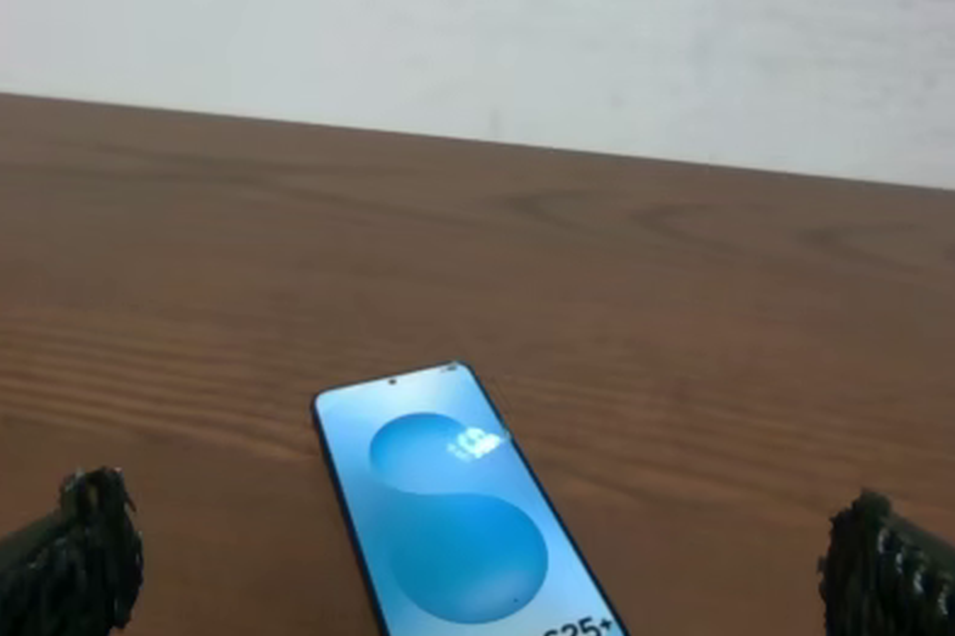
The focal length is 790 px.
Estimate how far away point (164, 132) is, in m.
0.591
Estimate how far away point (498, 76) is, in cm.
58.5
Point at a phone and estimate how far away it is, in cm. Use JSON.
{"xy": [500, 622], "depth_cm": 25.8}
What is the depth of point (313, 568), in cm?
28.0
